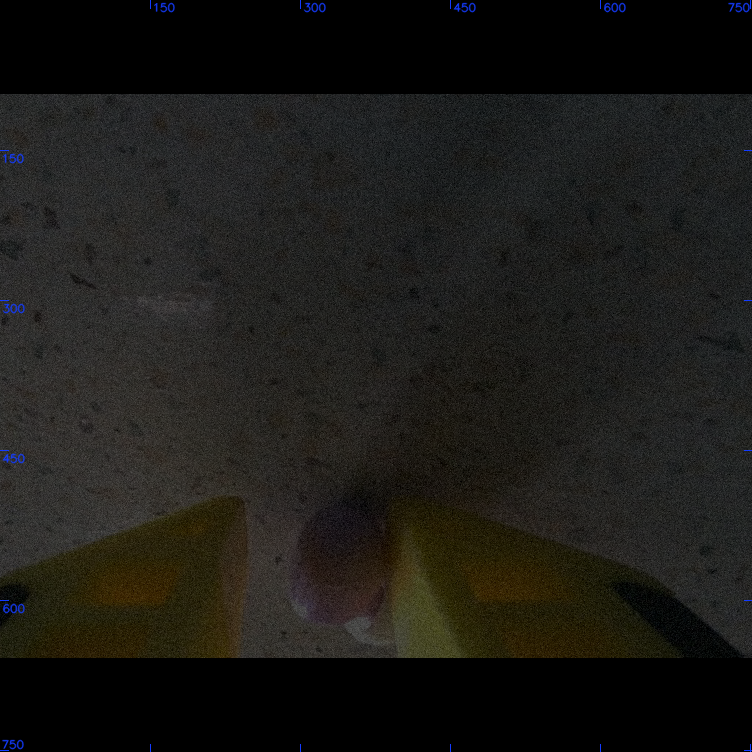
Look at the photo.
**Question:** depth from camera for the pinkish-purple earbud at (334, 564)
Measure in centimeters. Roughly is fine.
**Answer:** Along the camera's viewing axis, the pinkish-purple earbud at (334, 564) is 9cm out.

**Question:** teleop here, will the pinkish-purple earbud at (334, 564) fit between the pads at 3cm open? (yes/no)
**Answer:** yes

